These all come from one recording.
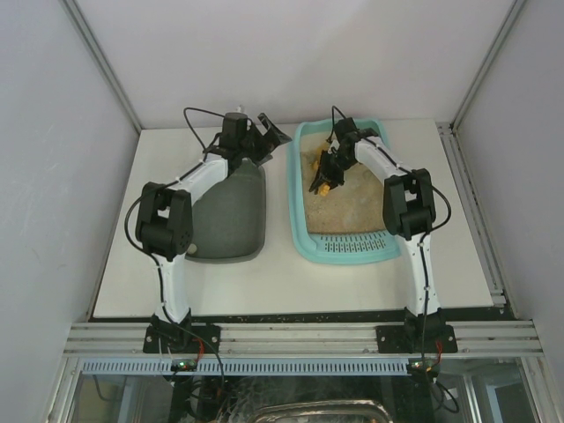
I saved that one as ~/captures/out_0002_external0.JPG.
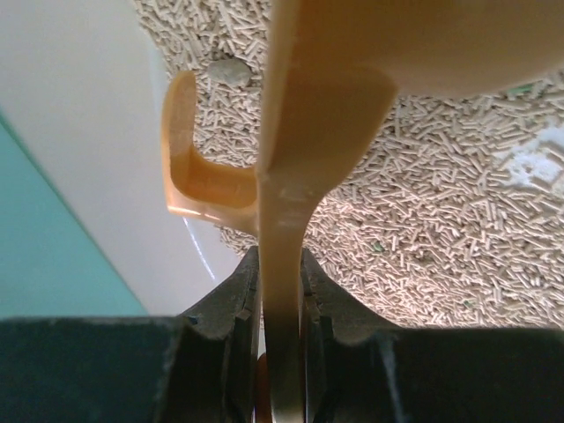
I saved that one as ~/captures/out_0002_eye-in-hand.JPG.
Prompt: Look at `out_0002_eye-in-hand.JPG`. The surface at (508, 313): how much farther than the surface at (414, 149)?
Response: 1.1 inches

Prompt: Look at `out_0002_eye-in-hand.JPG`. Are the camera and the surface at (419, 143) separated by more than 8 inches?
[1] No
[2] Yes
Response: [1]

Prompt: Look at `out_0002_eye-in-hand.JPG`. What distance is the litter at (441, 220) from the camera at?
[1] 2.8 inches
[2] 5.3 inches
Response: [2]

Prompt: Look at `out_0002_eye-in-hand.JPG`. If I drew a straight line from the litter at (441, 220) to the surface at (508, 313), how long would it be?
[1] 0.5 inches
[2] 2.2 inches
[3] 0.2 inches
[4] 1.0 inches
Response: [2]

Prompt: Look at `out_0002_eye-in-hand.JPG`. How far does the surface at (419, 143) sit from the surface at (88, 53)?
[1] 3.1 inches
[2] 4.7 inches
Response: [2]

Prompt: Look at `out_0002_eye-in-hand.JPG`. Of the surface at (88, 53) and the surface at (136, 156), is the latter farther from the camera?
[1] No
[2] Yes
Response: [2]

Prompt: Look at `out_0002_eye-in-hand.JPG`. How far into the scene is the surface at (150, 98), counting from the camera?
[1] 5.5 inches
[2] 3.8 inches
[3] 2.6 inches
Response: [1]

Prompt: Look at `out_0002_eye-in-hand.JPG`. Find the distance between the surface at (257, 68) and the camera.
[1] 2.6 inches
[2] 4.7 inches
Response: [2]

